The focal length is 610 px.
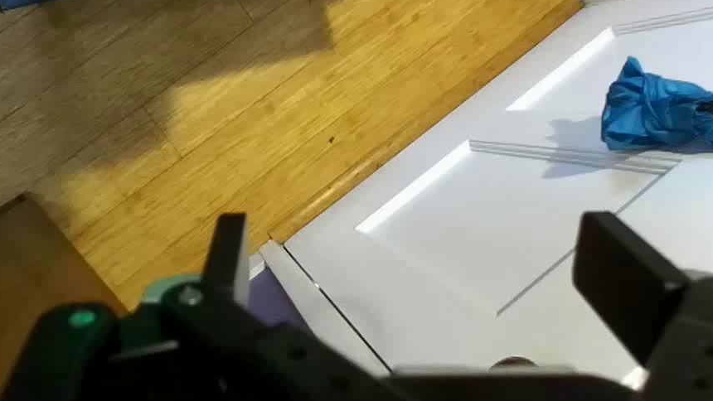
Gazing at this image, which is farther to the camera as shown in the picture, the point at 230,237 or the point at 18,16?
the point at 18,16

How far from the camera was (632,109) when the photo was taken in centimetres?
77.2

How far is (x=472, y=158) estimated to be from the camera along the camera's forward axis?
1.162 meters

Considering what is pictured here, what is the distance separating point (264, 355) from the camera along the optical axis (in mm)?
92

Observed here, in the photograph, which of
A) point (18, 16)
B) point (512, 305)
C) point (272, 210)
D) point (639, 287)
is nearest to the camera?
point (639, 287)

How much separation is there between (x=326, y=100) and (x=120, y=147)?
0.452m

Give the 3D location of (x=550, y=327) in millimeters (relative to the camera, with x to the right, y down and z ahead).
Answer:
(192, 126, 636)

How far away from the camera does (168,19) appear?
1203 mm

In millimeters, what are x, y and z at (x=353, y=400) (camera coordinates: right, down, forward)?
(-1, 27, 85)

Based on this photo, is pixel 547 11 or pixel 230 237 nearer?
pixel 230 237

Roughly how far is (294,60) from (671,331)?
1.252m

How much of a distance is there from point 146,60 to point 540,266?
87.2 centimetres

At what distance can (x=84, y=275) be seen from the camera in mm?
1133

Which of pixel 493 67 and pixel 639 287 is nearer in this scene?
pixel 639 287

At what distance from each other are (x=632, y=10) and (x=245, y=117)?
32.33 inches

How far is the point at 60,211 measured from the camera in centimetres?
119.2

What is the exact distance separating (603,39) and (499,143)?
0.358m

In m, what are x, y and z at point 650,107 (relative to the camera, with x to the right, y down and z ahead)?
(0.347, -0.112, 0.758)

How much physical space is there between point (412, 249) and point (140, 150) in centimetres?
61.6

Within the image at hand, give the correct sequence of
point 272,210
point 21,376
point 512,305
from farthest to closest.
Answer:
point 272,210 > point 512,305 > point 21,376

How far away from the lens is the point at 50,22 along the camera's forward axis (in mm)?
1132

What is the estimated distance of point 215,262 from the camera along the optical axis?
0.131 m

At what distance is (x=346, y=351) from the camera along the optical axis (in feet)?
2.641
